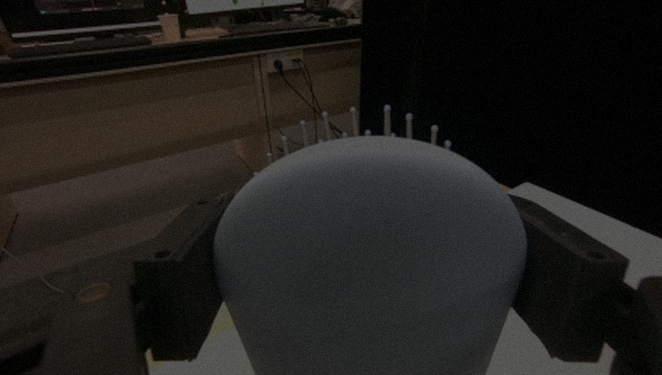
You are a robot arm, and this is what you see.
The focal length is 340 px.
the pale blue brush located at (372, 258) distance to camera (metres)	0.07
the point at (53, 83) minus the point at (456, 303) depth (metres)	1.09
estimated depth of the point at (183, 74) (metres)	1.36
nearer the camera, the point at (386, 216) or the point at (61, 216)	point at (386, 216)
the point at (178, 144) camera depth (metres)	1.49
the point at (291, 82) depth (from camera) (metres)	1.59
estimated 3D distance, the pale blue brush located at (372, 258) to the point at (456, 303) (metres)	0.02
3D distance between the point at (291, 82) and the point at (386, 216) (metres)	1.61
